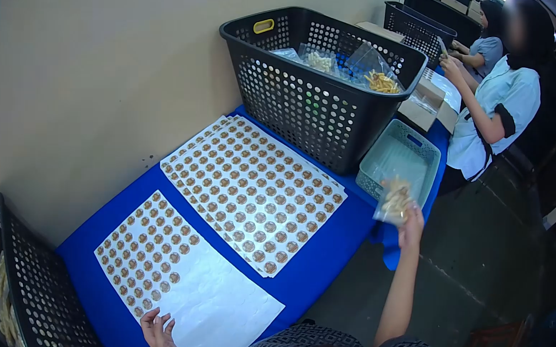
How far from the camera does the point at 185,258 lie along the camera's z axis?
0.508 m

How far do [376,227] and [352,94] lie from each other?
44.5 cm

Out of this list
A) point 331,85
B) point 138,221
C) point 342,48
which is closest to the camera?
point 331,85

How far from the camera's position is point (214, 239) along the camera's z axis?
0.540 m

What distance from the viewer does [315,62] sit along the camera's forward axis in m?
0.778

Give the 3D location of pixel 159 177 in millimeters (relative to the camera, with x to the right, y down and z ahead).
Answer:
(-382, 19, 640)

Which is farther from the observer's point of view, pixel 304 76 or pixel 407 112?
pixel 407 112

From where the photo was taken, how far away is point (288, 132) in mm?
667

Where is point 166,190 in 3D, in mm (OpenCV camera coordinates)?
(-345, 57, 618)

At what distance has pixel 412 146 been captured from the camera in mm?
713

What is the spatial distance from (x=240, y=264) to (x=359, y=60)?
2.546 feet

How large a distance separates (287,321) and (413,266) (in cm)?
30.9

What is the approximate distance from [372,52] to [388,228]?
0.606m

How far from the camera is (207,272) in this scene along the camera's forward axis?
0.494 metres

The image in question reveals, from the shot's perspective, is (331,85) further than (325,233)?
No

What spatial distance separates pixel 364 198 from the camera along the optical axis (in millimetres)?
617

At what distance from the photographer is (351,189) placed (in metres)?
0.633

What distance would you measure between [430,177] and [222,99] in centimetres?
77.8

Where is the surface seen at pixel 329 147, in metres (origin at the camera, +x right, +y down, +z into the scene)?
(0.138, -0.069, 0.571)

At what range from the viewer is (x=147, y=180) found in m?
0.633

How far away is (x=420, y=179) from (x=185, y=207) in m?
0.760

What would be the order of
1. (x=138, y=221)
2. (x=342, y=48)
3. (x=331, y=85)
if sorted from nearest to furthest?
(x=331, y=85) → (x=138, y=221) → (x=342, y=48)

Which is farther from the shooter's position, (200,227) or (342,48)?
(342,48)
